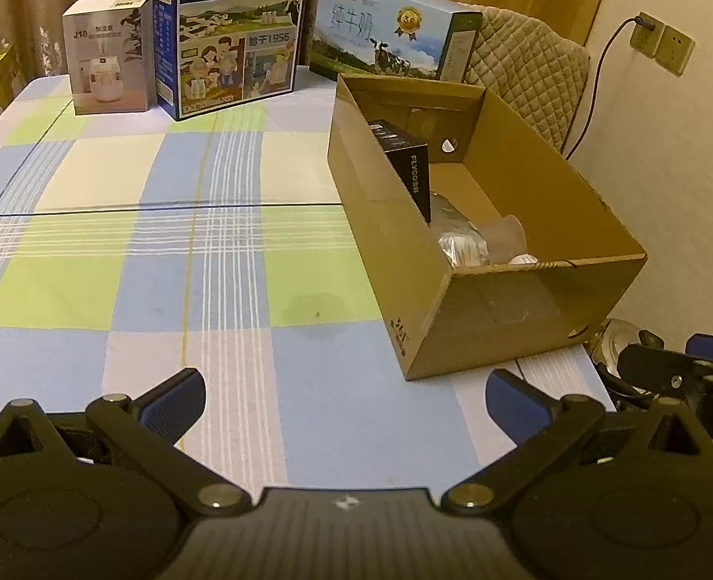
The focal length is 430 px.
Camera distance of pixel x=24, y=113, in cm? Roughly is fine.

54 cm

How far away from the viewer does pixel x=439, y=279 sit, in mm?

274 mm

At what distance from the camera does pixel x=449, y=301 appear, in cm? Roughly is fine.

28 cm

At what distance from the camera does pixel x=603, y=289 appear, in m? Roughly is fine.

0.33 m

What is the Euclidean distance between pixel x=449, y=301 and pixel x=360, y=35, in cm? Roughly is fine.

59 cm

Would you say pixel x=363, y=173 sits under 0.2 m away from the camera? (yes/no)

no

